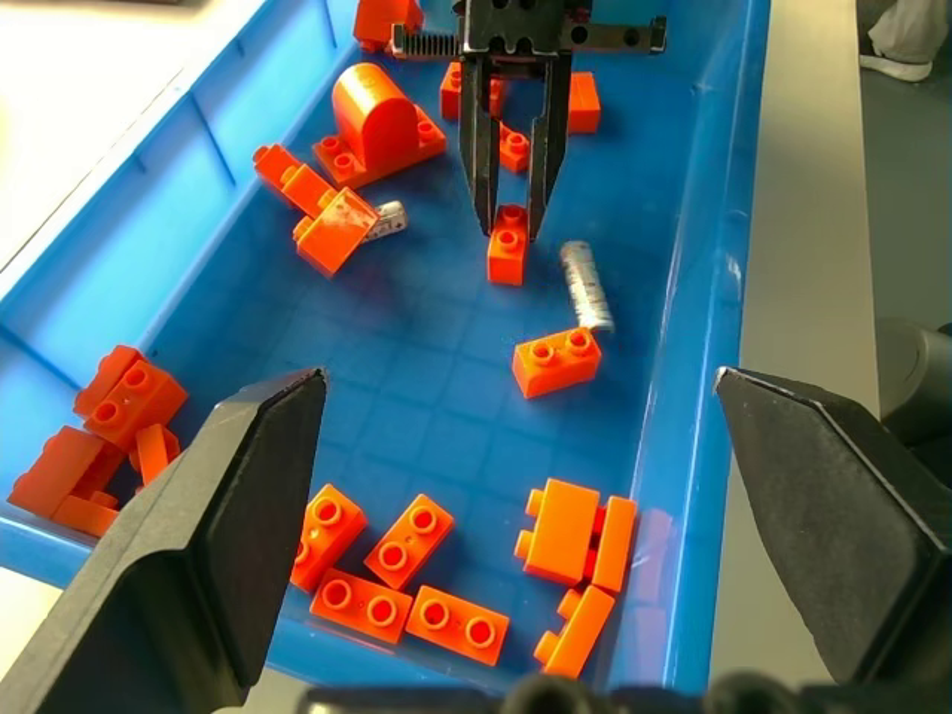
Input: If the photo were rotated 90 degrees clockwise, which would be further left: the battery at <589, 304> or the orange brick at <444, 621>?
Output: The orange brick
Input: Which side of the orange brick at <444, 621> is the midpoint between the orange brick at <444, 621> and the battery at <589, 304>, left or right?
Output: Right
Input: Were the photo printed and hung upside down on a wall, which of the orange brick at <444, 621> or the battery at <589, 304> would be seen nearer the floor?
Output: The battery
